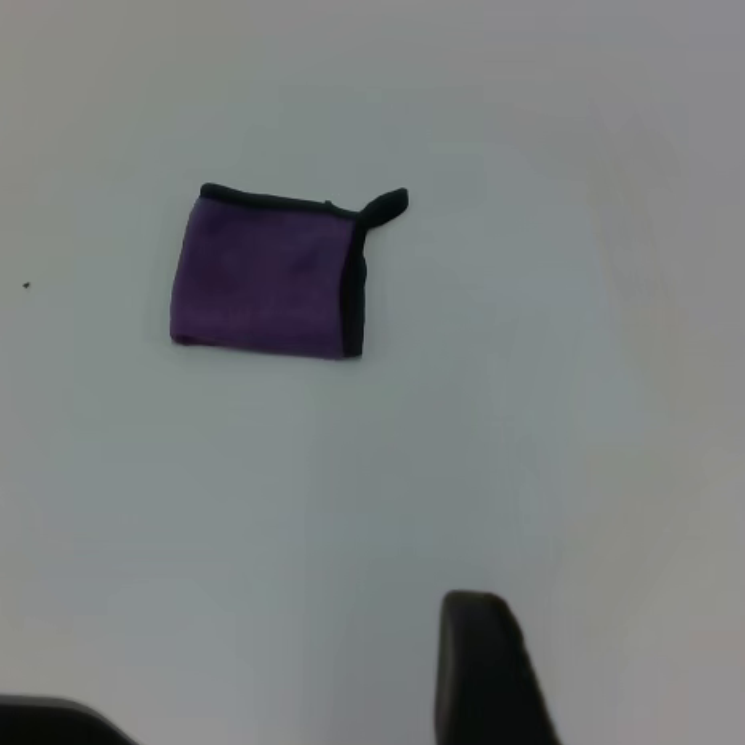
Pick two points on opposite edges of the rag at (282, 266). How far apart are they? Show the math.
True size ≈ 11.4 cm
Edge pixels: (179, 257), (366, 274)
Size in pixels = sqrt((366 - 179)^2 + (274 - 257)^2) = 188 px
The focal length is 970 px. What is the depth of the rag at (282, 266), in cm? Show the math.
Distance = focal length * true size / size in pixels = 970 * 11.4 / 188 = 58.8 cm
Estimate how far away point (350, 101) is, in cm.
68.3
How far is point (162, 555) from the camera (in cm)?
50.4
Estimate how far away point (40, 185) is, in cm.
64.0
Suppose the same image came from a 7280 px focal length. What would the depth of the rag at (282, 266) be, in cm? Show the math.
Distance = focal length * true size / size in pixels = 7280 * 11.4 / 188 = 441.4 cm
